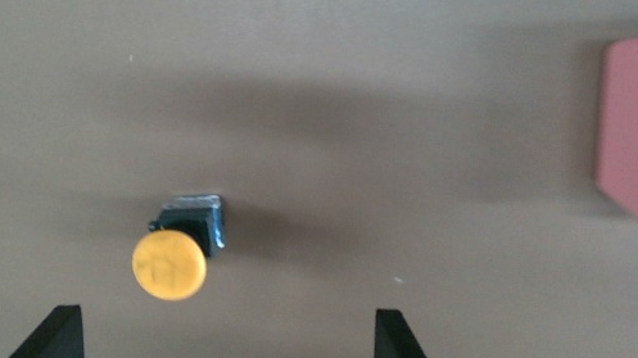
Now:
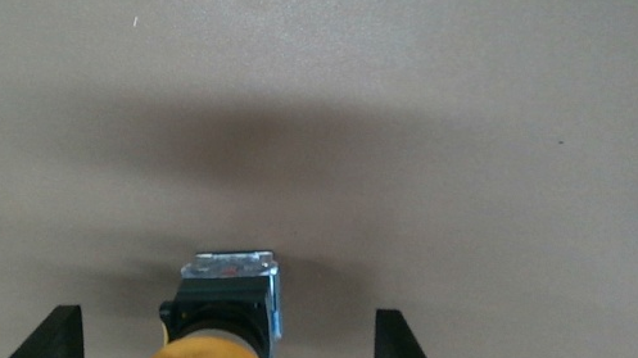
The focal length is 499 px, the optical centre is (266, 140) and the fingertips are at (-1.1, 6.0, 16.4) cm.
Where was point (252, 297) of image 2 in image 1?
[200, 218]
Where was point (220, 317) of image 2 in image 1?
[181, 227]
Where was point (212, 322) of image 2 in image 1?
[176, 229]
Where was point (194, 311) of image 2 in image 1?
[167, 224]
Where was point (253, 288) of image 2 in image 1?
[201, 213]
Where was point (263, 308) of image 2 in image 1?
[206, 224]
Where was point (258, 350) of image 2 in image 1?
[201, 245]
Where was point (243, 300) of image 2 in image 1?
[195, 220]
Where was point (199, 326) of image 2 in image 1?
[169, 230]
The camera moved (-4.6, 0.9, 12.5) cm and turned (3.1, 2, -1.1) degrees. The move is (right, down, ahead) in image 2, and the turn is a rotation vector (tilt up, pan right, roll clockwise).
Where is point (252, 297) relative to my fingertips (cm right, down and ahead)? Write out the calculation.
In image 1: (200, 218)
Lens distortion: small
Without the rotation = (200, 218) rotated by (-3.1, -2, 1.1) degrees = (180, 245)
Shift in x = 180 - 252 = -72 px
Pixels from centre = 180 - 266 = -86 px
Depth = (focal length * move right - pixels from centre * move ahead) / shift = (499 * (-4.6) - (-86) * 12.5) / (-72) = (-2295.4 - (-1075)) / (-72) = -1220.4 / (-72) = 17.0 cm
Right of the camera = (x - centre x) * depth / focal length = (252 - 266) * 17.0 / 499 = -0.5 cm
Down from the camera = (y - centre y) * depth / focal length = (297 - 140) * 17.0 / 499 = 5.3 cm
From the fingertips = (right, down, depth) - fingertips = (-0.5, 5.3, 17.0) - (-1.1, 6.0, 16.4) = (0.6, -0.7, 0.6) cm
Is that point where the fingertips would close? maybe
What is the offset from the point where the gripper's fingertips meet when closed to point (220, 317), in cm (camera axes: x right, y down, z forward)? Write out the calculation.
In image 1: (181, 227)
Lens distortion: small
Without the rotation = (181, 227) rotated by (-3.1, -2, 1.1) degrees = (160, 254)
Shift in y = 254 - 317 = -63 px
Pixels from centre = 254 - 140 = 114 px
Depth = (focal length * move down - pixels from centre * move ahead) / shift = (499 * 0.9 - 114 * 12.5) / (-63) = (449.1 - 1425) / (-63) = -975.9 / (-63) = 15.5 cm
Right of the camera = (x - centre x) * depth / focal length = (220 - 266) * 15.5 / 499 = -1.4 cm
Down from the camera = (y - centre y) * depth / focal length = (317 - 140) * 15.5 / 499 = 5.5 cm
From the fingertips = (right, down, depth) - fingertips = (-1.4, 5.5, 15.5) - (-1.1, 6.0, 16.4) = (-0.3, -0.5, -0.9) cm
Is that point where the fingertips would close? yes
